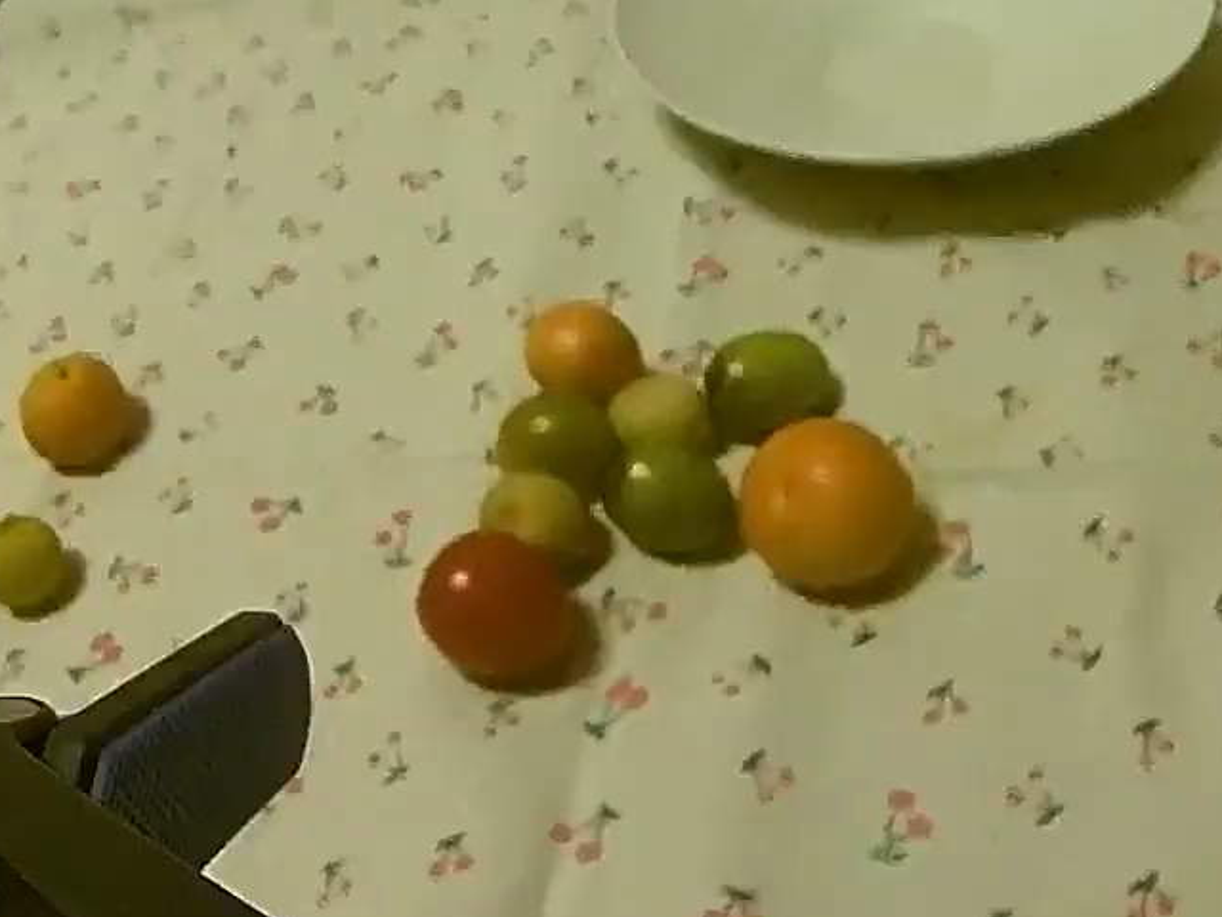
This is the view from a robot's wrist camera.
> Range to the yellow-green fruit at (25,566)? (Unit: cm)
Maybe 35.2 centimetres.
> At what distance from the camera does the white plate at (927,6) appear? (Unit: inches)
Around 21.2 inches.
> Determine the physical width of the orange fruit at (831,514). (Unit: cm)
Around 4.4 centimetres, I'd say.
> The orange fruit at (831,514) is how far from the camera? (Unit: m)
Somewhere near 0.332 metres.
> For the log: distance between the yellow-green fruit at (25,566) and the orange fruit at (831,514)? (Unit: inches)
It's about 8.8 inches.
